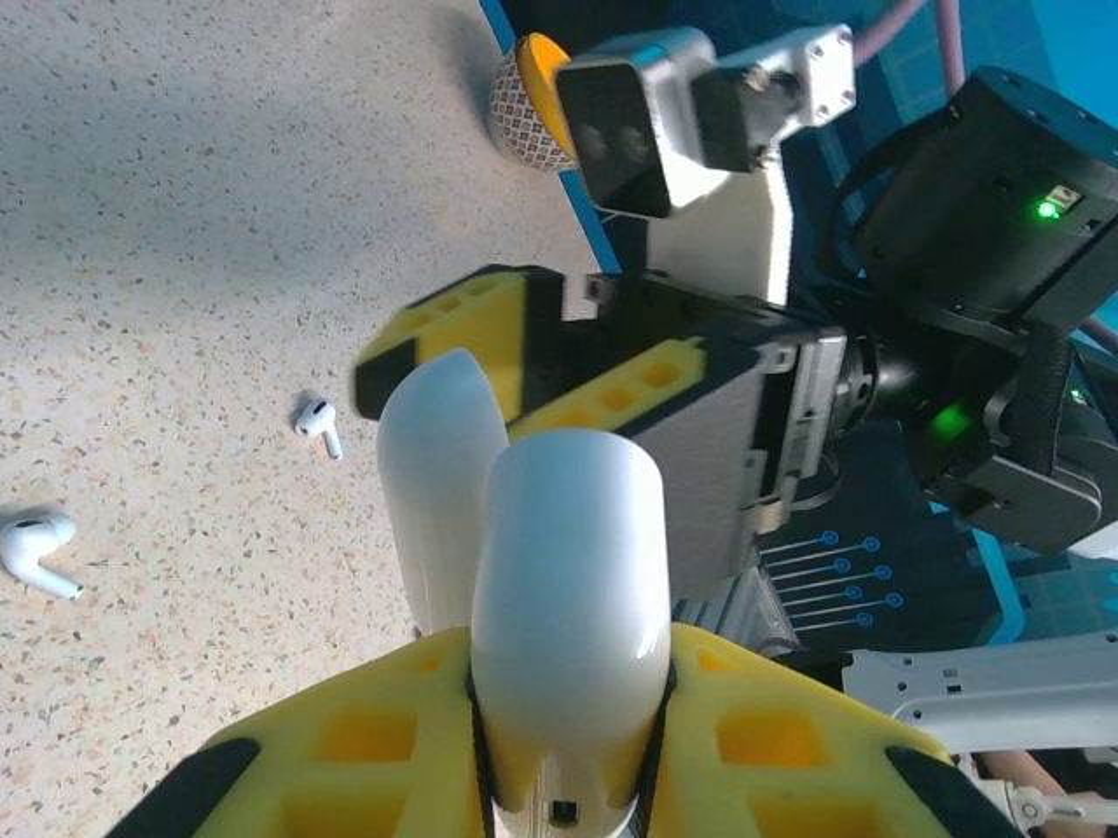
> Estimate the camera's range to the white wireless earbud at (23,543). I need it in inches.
8.9
